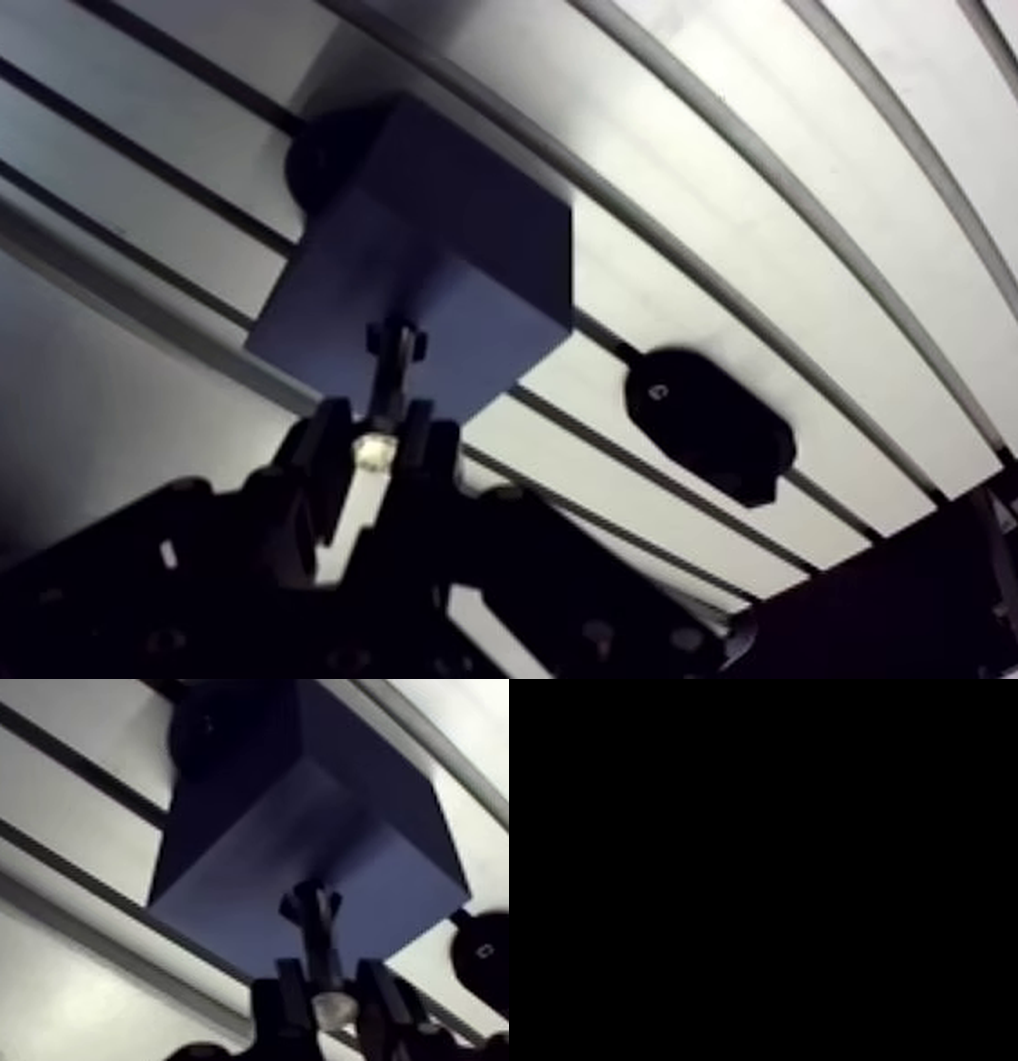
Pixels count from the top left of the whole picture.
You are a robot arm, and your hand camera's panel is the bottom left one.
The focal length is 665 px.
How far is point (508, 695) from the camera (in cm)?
21.9
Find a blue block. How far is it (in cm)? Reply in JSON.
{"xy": [299, 797], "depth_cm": 17.9}
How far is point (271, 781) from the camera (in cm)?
17.9
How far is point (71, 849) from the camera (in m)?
0.285
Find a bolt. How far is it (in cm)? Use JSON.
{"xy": [312, 922], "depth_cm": 18.7}
